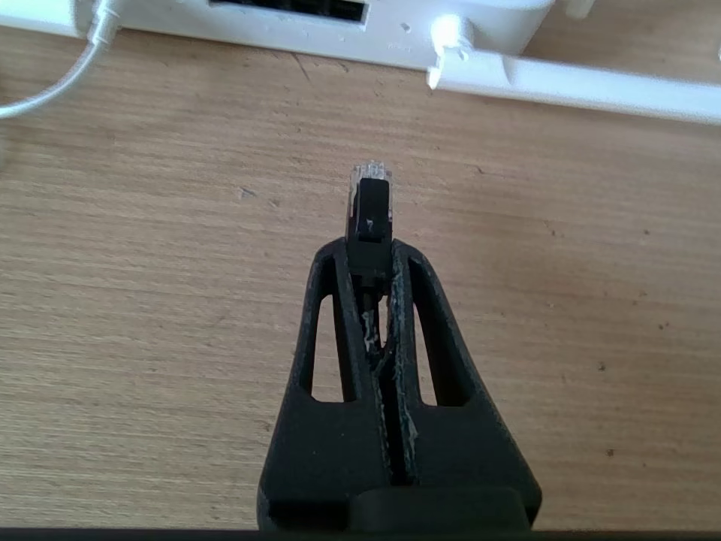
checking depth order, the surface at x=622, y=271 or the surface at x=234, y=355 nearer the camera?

Of the surface at x=622, y=271 and the surface at x=234, y=355, the one in front from the camera's view is the surface at x=234, y=355.

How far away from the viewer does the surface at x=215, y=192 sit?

Judging by eye, the surface at x=215, y=192 is 15.7 centimeters from the camera.

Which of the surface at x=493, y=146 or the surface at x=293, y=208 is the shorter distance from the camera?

Looking at the surface at x=493, y=146 and the surface at x=293, y=208, what sits nearer the lens is the surface at x=293, y=208.

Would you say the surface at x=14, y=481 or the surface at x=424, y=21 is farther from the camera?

Of the surface at x=14, y=481 and the surface at x=424, y=21, the camera is farther from the surface at x=424, y=21.

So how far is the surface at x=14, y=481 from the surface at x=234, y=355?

The 3D distance between the surface at x=14, y=481 and the surface at x=234, y=355 comes to 6.3 centimeters.

